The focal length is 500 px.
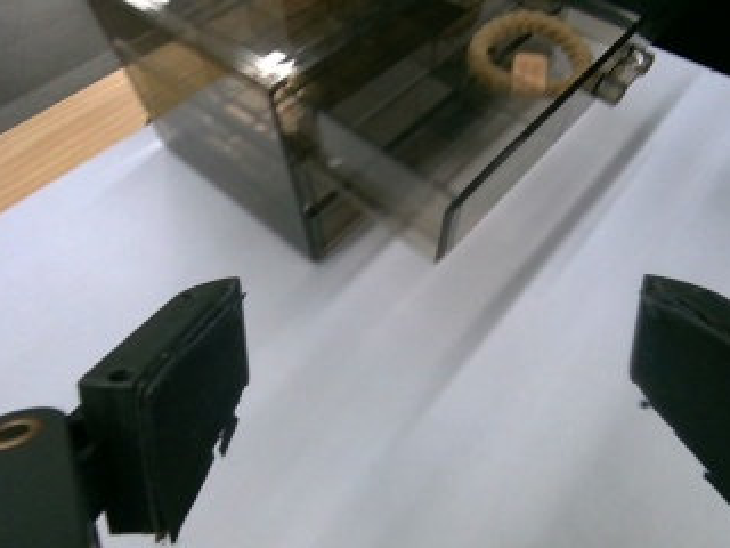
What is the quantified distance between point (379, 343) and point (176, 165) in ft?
0.54

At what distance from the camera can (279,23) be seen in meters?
0.19

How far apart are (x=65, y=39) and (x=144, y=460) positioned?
5.888 feet

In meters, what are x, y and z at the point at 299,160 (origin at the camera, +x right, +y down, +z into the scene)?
(-0.025, -0.044, 0.195)

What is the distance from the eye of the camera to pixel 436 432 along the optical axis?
0.676 ft

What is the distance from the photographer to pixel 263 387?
0.22 metres

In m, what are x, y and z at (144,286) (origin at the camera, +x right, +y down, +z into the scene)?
(-0.110, 0.006, 0.254)

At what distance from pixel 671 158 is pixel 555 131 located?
0.473 ft

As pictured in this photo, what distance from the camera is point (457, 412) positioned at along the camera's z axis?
0.21 meters

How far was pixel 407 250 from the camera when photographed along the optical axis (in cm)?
25.8

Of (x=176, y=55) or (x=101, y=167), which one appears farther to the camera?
(x=101, y=167)

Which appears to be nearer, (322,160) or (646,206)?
(322,160)

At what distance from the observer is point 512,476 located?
0.20 metres

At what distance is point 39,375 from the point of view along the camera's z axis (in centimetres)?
23.1

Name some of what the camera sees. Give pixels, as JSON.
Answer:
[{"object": "pale woven ring", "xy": [530, 53]}]

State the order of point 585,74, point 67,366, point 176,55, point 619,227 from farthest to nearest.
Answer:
point 619,227 > point 67,366 > point 176,55 > point 585,74

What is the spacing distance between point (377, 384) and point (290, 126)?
114 millimetres

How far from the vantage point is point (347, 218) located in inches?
9.97
